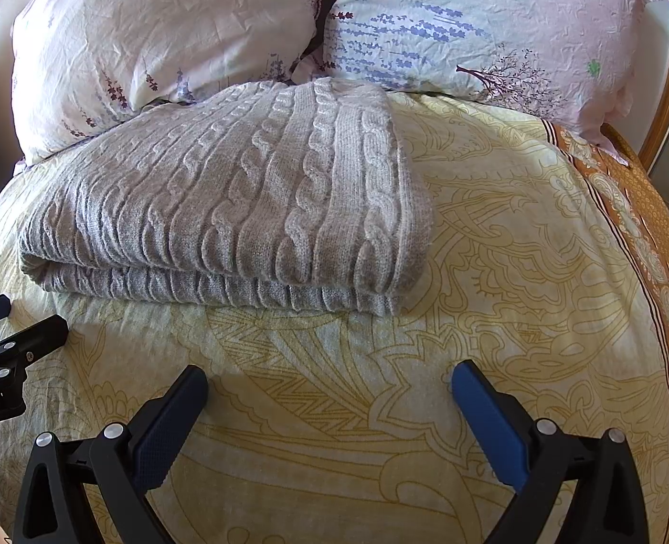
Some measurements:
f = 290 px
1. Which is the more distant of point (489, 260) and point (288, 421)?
point (489, 260)
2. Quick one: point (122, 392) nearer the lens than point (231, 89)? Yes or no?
yes
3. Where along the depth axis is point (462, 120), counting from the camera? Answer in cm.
25
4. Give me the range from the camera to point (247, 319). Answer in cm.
12
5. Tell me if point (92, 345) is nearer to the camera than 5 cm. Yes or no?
no
